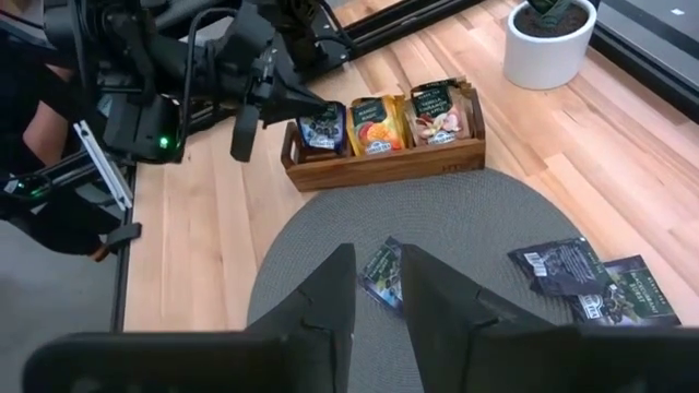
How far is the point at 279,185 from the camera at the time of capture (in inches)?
20.09

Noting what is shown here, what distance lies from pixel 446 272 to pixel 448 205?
34.6cm

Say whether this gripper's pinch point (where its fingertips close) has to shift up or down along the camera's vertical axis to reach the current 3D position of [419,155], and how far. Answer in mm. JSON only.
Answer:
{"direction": "up", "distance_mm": 69}

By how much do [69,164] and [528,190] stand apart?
0.78 m

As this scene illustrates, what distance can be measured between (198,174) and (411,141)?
35.3 centimetres

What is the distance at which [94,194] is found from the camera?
2.151 ft

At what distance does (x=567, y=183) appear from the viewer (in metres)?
0.39

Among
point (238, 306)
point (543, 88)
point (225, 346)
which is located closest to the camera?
point (225, 346)

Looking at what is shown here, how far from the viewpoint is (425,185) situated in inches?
17.28

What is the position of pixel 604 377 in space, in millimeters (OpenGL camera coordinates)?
(26, -18, -36)

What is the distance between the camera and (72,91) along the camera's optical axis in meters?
0.52

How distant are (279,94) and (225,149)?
0.24m

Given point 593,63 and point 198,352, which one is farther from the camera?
point 593,63

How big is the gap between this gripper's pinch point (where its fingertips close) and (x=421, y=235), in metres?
0.31

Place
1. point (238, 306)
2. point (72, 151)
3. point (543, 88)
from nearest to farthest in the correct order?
point (238, 306), point (543, 88), point (72, 151)

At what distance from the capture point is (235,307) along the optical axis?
0.43m

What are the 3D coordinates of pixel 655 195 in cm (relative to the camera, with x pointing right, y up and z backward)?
(31.6, 0.3, -35.8)

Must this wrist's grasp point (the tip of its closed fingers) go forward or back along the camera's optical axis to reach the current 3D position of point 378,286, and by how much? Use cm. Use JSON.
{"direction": "forward", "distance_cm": 27.5}

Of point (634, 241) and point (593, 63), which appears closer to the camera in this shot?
point (634, 241)

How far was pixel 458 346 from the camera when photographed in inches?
2.64

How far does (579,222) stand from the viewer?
36.6 centimetres

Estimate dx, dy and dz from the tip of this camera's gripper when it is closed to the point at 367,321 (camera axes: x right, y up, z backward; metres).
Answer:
(0.011, -0.111, -0.263)

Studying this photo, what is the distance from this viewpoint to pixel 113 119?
1.096 ft

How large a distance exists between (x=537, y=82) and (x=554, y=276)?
0.880 ft

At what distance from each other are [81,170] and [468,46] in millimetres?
709

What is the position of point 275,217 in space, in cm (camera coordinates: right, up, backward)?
(-9.6, -2.6, -48.1)
